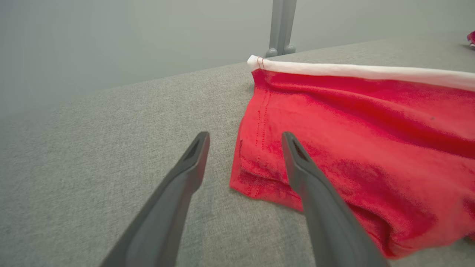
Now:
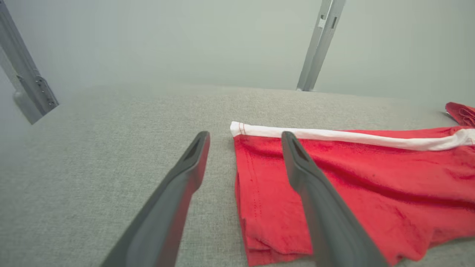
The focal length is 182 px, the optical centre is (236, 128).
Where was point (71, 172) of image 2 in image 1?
out of view
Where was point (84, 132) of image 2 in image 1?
out of view
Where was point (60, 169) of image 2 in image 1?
out of view
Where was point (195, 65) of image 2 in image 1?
[128, 51]
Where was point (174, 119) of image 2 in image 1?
[65, 189]
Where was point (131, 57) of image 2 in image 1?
[35, 64]
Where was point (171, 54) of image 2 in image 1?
[88, 45]
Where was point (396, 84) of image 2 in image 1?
[383, 18]
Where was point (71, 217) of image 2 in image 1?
out of view
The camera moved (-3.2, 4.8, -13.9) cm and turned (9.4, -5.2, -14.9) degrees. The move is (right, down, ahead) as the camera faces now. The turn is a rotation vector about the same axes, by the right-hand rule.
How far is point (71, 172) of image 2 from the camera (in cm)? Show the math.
In image 1: out of view, so can't triangulate
Depth by eye ≈ 19.4 cm
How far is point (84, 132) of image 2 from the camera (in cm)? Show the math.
In image 1: out of view, so can't triangulate
Depth by eye ≈ 24.5 cm
